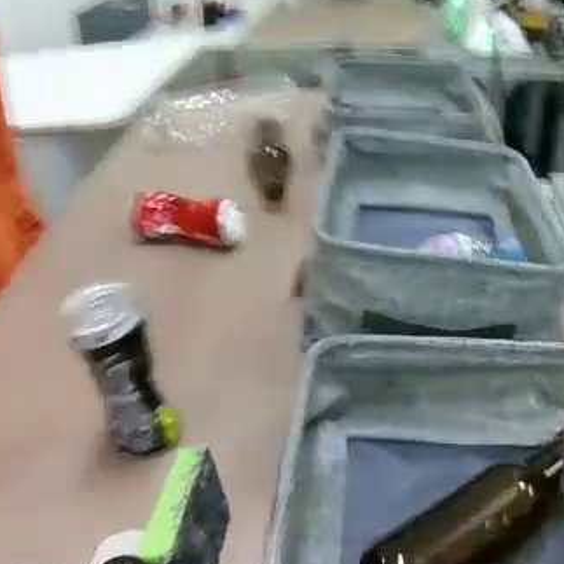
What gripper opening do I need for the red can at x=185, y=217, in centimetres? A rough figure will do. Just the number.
5
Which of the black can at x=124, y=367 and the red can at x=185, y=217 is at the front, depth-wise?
black can
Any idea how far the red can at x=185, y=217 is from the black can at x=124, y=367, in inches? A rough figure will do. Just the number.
12
